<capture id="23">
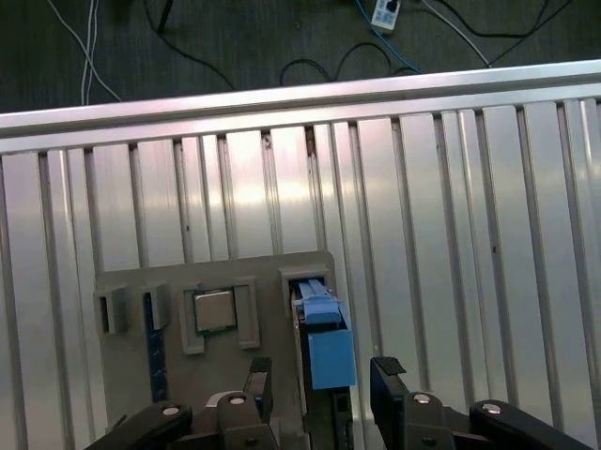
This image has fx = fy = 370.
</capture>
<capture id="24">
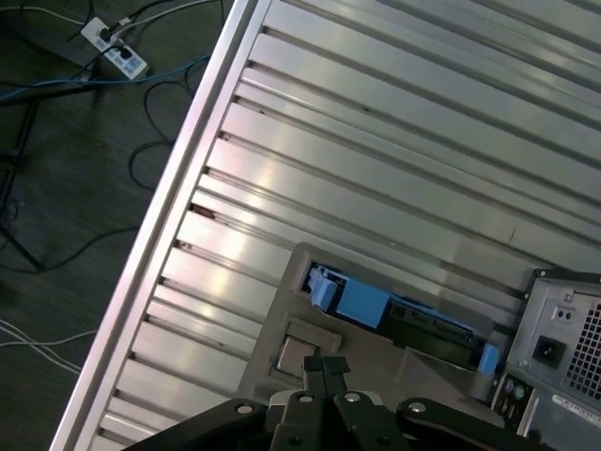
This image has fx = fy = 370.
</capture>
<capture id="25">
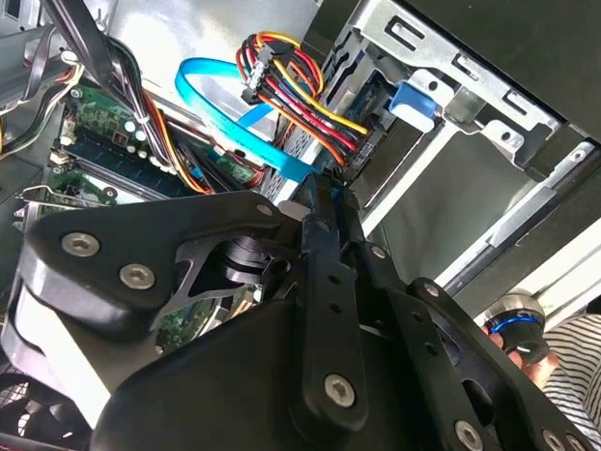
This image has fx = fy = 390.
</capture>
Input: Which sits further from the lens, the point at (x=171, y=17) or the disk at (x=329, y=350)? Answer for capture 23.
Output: the point at (x=171, y=17)
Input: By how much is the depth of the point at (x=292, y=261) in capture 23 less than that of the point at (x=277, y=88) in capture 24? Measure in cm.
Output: 6.1 cm
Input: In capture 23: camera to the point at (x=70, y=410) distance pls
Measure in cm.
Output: 32.5 cm
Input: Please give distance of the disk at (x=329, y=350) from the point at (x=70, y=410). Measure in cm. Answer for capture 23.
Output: 28.3 cm
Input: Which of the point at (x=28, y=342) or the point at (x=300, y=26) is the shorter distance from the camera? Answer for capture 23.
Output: the point at (x=28, y=342)
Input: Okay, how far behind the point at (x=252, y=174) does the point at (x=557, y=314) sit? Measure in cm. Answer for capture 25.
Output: 17.2 cm
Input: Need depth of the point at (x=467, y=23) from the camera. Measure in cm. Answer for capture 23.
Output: 122.2 cm
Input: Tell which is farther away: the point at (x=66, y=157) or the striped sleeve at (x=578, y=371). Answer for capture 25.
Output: the striped sleeve at (x=578, y=371)
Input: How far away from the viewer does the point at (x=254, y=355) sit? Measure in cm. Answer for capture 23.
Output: 32.3 cm
